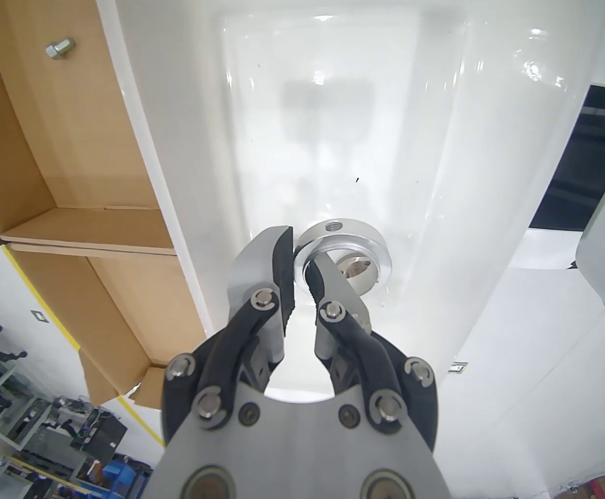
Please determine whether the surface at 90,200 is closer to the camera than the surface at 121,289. yes
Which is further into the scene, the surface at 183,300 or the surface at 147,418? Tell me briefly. Looks like the surface at 147,418.
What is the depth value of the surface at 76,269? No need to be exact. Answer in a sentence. I'd say 28 cm.
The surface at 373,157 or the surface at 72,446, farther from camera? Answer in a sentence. The surface at 72,446 sits farther back.
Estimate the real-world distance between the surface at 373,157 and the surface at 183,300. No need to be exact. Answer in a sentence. They're about 29 cm apart.
